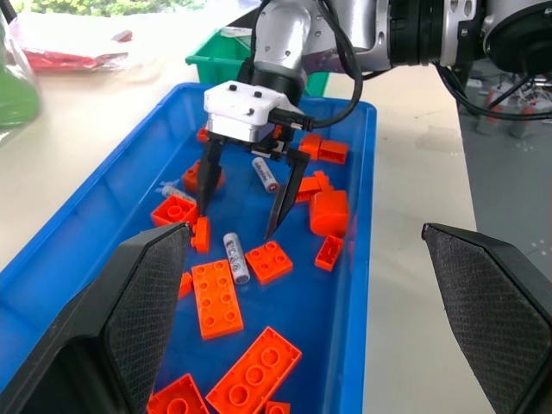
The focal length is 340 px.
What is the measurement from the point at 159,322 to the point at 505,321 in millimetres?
74

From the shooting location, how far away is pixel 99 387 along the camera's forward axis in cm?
6.0

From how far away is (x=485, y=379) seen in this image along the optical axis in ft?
0.24

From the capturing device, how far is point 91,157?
14.99 inches

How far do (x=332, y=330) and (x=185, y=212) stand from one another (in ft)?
0.53

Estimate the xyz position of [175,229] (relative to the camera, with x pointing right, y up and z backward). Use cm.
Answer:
(-2.8, -0.5, -9.4)

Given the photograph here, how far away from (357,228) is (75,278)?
0.693 ft

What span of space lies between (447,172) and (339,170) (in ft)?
0.38

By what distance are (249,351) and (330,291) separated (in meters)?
0.07

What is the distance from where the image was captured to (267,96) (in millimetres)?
230

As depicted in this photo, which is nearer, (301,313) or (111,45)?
(301,313)

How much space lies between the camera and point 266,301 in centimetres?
24.8

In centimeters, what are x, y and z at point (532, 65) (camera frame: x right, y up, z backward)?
(17.8, 10.1, -23.2)

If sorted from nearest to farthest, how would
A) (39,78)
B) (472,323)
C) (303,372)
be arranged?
(472,323) < (303,372) < (39,78)

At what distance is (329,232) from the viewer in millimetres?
283

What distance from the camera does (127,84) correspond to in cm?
51.3

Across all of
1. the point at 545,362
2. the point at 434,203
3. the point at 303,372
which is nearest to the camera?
the point at 545,362

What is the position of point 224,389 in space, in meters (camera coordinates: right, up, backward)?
(-0.030, -0.104, -0.195)

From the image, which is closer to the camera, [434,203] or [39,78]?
[434,203]

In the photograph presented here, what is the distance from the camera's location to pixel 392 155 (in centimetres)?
37.5

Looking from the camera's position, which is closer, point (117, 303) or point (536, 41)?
point (117, 303)

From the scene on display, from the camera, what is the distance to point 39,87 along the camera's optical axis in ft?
1.64
